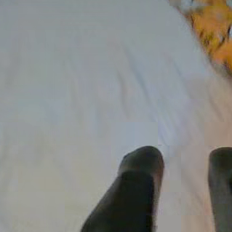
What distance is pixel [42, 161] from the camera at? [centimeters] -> 36.0 cm.
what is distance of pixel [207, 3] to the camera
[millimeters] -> 862 mm.
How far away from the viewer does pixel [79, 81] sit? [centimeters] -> 51.6 cm.
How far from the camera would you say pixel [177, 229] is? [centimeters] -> 27.7 cm.
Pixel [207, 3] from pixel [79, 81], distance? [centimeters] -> 54.8 cm.
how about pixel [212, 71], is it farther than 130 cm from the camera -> No.
